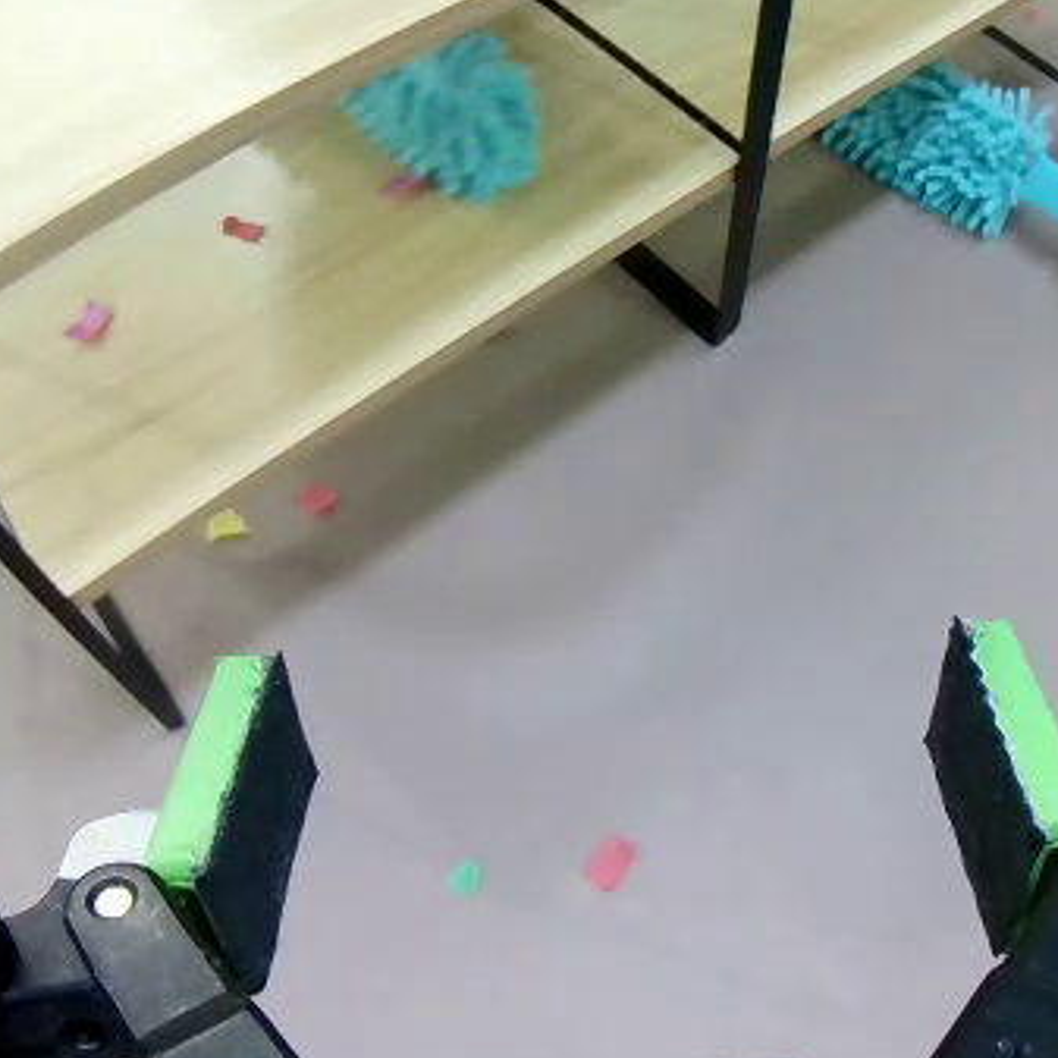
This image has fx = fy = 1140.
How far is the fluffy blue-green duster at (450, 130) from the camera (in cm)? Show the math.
Real size ≈ 7.9 cm
Edge pixels: (397, 157), (535, 88)
Size in pixels = √((535 - 397)² + (157 - 88)²) = 154 px
Depth = focal length · real size / size in pixels = 1140 · 7.9 / 154 = 58.5 cm
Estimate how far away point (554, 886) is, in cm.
53.0
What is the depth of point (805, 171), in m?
0.807
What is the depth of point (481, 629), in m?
0.607
